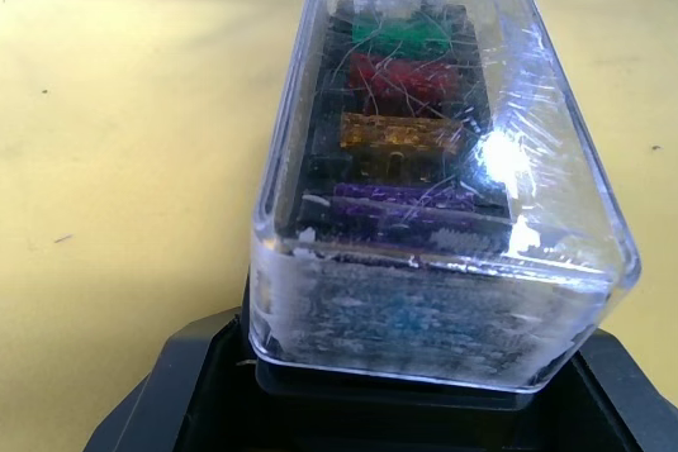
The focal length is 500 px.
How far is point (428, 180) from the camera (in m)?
0.066
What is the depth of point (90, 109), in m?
0.141
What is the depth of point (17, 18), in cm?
16.5
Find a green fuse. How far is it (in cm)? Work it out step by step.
Pixel: (418, 37)
Endpoints: (352, 36), (450, 36)
Span in pixels = 450 - 352 = 98 px
True span ≈ 1.8 cm
Distance = focal length · true span / span in pixels = 500 · 1.8 / 98 = 9.2 cm
